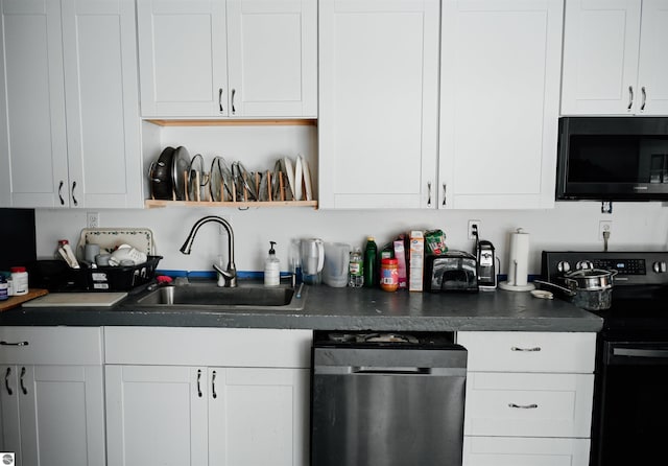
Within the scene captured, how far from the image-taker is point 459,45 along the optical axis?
1.96 metres

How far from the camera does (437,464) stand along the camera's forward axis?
167cm

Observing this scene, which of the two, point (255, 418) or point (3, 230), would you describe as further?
point (3, 230)

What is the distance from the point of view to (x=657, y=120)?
1953mm

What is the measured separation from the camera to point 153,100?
201 centimetres

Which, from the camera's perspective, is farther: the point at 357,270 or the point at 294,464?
the point at 357,270

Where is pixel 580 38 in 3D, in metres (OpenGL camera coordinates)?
(1.07, 0.84, -1.95)

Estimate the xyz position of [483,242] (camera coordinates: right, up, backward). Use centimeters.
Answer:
(73, -5, -220)

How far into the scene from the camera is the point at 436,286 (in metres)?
2.12

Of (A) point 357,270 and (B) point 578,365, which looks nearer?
(B) point 578,365

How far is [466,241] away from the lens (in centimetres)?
235

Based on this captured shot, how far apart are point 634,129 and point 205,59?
1.91 meters

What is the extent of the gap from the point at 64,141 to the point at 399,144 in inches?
59.5

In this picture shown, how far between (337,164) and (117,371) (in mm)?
1254

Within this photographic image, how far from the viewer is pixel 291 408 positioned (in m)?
1.79

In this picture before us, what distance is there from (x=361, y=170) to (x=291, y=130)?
1.71 ft

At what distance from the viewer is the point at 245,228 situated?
2.38 meters

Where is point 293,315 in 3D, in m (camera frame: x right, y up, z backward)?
(-0.16, -0.32, -1.76)

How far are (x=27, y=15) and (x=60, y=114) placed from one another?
1.48ft

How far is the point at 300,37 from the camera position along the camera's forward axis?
1.97m

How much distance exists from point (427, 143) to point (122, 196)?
1405 mm
